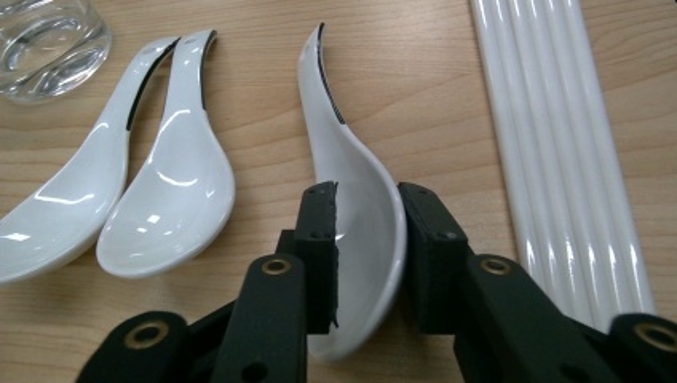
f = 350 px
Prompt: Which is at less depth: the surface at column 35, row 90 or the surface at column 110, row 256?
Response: The surface at column 110, row 256.

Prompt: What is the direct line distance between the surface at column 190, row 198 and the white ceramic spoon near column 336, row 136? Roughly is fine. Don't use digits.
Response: Fifty-two millimetres.

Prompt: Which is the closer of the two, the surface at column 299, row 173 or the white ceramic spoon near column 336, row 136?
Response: The white ceramic spoon near column 336, row 136.

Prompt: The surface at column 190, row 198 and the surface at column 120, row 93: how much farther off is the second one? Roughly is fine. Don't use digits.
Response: Thirty-six millimetres.

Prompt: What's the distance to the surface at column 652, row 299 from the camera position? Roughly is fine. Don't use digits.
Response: Ninety-two millimetres.

